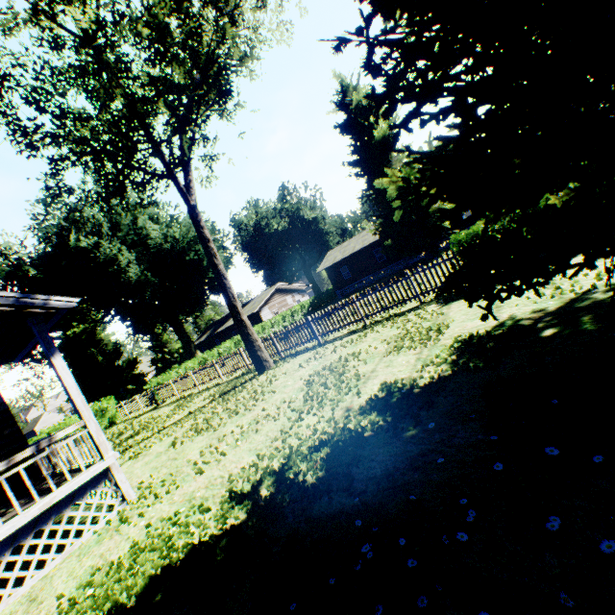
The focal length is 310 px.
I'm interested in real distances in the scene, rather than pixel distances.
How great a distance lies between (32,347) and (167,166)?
29.8ft

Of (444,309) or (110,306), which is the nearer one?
(444,309)

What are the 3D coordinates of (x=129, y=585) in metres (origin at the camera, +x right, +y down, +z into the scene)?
(-2.19, 3.41, 3.77)

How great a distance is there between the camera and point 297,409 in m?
7.02

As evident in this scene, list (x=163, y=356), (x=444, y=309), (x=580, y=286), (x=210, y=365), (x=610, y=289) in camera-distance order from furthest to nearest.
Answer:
(x=163, y=356) > (x=210, y=365) > (x=444, y=309) > (x=580, y=286) > (x=610, y=289)

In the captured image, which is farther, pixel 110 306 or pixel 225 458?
pixel 110 306

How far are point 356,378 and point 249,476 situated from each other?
3050 millimetres

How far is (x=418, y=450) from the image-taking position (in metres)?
3.69

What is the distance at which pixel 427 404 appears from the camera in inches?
177

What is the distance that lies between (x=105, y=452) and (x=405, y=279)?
35.0ft

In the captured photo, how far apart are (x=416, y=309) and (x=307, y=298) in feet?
121

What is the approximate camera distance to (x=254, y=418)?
8.16 m

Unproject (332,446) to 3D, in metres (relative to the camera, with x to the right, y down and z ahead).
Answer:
(0.38, 2.08, 4.61)

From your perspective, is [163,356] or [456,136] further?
[163,356]

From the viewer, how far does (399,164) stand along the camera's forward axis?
31.0 m

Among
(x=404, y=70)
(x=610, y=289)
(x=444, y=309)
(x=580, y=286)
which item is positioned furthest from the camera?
(x=444, y=309)

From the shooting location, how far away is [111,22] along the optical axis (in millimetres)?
8797

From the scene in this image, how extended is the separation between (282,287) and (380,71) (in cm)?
4180

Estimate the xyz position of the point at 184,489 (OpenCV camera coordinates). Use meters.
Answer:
(-2.36, 3.51, 5.92)

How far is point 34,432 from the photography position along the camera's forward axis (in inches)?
2633

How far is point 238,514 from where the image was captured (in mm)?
4227

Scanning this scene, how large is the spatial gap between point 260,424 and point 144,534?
292 cm
